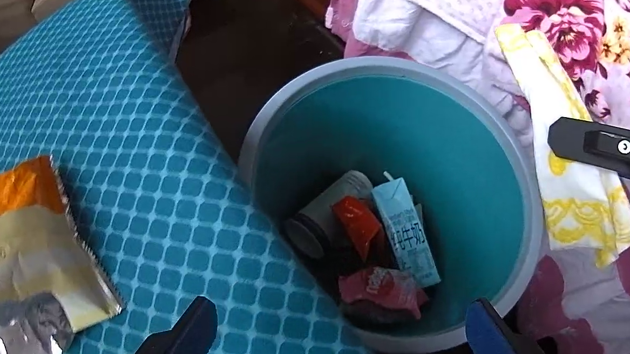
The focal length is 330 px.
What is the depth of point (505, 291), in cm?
21.3
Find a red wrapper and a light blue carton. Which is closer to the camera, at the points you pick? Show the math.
Red wrapper: at (381, 286), depth ≈ 28.3 cm
Light blue carton: at (405, 230), depth ≈ 34.4 cm
Compare the depths: 28.3 < 34.4
Closer to the camera: red wrapper
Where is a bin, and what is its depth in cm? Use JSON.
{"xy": [527, 186], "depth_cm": 24.4}
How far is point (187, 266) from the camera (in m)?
0.140
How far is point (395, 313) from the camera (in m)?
0.261
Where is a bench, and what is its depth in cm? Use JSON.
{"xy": [143, 122], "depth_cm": 16.1}
